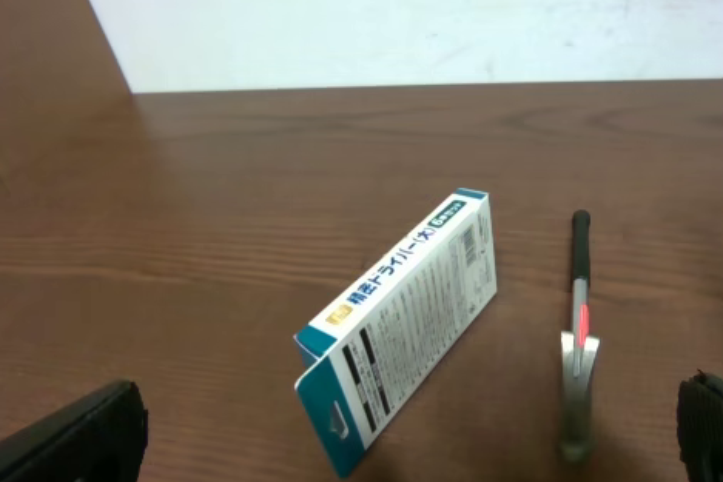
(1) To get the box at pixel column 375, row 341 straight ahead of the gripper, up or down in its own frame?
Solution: down
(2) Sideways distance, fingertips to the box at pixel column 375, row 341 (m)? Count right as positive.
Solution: -0.024
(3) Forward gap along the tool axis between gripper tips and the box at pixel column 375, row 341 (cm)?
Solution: 11.2
